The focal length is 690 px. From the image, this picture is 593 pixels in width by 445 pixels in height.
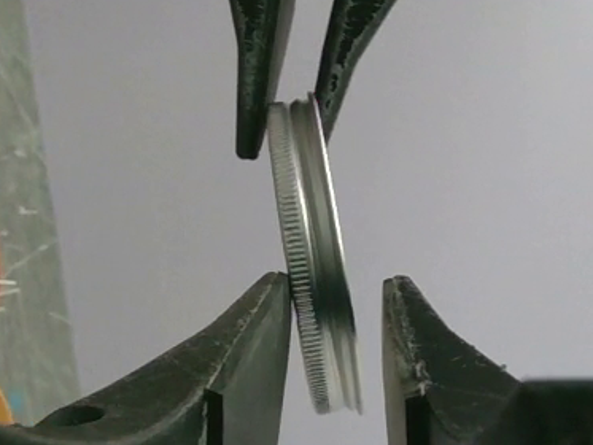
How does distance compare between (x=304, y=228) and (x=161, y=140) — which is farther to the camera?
(x=161, y=140)

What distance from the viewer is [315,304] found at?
143 mm

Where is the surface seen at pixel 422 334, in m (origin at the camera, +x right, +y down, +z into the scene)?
(0.019, 0.017, 0.104)

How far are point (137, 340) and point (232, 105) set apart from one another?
0.29 m

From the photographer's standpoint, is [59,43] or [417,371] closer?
[417,371]

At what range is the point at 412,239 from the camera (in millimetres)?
789

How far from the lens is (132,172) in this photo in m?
0.80

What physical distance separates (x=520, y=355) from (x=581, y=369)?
7.6cm

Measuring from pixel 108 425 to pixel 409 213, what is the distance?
73.2 centimetres

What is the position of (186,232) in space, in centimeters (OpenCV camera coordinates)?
(-12.3, 1.1, 80.5)

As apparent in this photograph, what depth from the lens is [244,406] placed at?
0.307 feet

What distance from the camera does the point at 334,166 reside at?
0.78 metres

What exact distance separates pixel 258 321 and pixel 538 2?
767 millimetres

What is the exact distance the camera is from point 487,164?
2.565 feet

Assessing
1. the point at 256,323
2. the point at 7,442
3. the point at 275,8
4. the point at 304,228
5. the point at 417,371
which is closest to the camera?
the point at 7,442

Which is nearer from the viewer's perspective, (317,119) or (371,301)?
(317,119)

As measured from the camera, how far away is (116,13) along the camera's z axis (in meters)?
0.80

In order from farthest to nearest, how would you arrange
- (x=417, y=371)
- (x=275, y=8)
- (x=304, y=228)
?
1. (x=275, y=8)
2. (x=304, y=228)
3. (x=417, y=371)

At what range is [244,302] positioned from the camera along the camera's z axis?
12.8 centimetres

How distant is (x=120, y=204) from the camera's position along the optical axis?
2.632 feet

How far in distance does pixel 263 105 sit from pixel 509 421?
147 millimetres

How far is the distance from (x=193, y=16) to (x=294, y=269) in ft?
2.33

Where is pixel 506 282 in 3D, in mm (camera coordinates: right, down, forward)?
(246, 70, 788)
